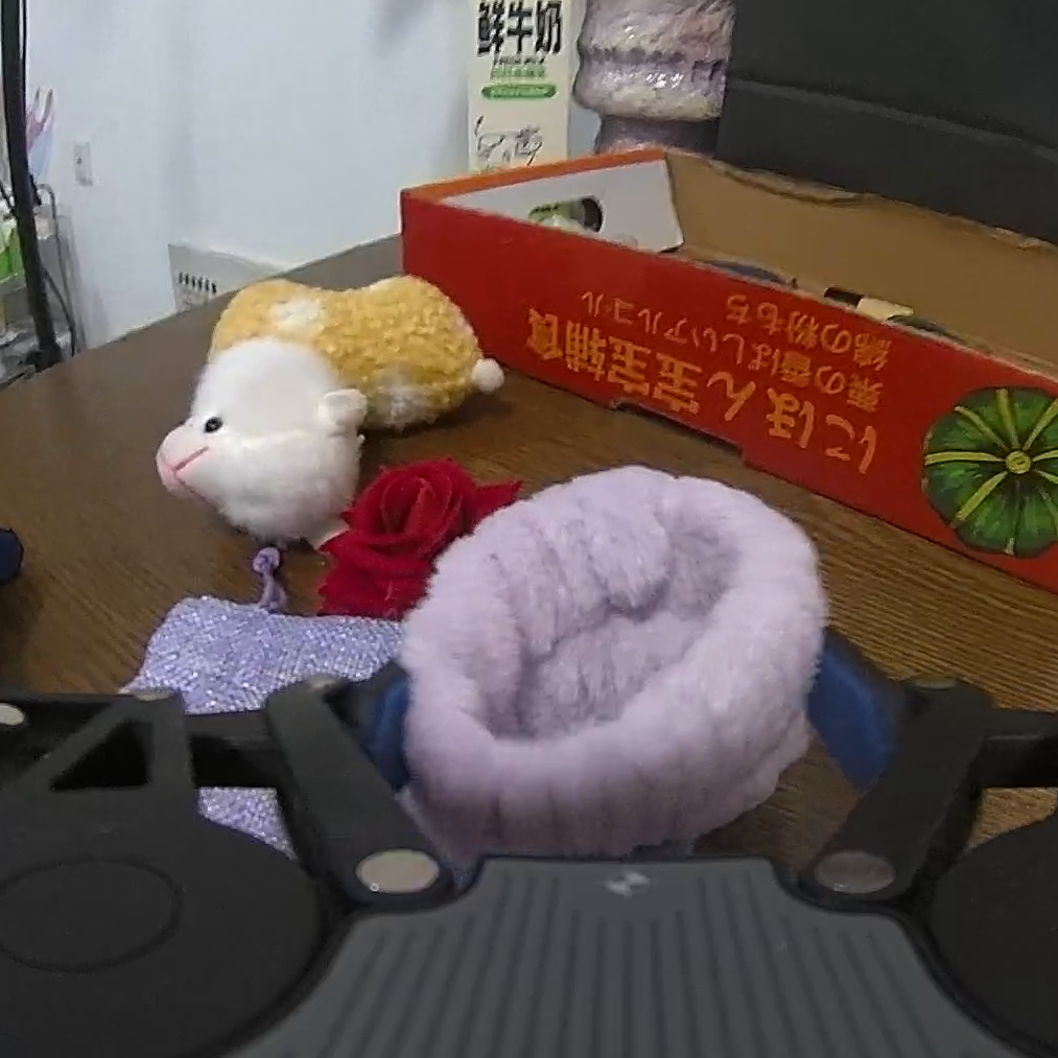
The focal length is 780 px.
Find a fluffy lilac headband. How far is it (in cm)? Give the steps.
Pixel: (613, 657)
Opposite edges: (403, 664), (817, 658)
Span in pixels = √((817 − 403)² + (664 − 658)²) = 414 px
Real span ≈ 6.2 cm
Distance = focal length × real span ÷ span in pixels = 780 × 6.2 ÷ 414 = 11.7 cm
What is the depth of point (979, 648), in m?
0.21
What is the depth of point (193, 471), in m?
0.20
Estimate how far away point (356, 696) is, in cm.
9.8
